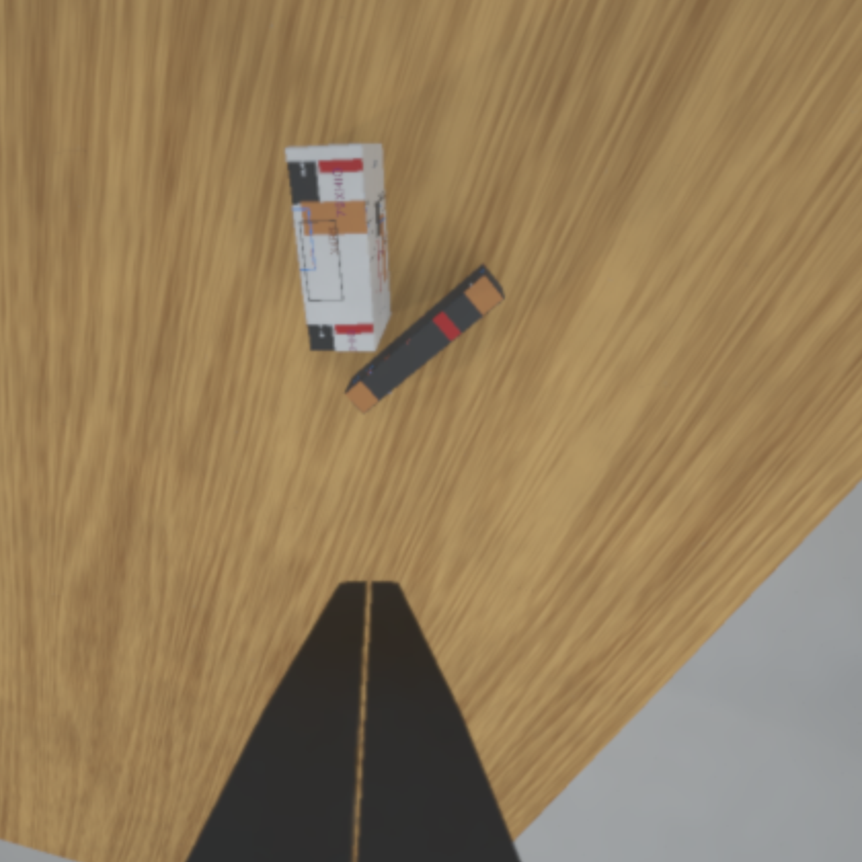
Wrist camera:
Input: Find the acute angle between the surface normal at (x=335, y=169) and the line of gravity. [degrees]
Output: 0 deg.
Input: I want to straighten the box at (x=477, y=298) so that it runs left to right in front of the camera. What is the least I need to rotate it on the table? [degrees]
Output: 41 deg.
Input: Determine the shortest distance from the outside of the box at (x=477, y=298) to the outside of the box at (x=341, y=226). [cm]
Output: 1.3 cm.
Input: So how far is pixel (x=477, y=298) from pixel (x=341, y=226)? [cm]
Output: 8.8 cm.
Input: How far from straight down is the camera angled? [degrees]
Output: 27 deg.
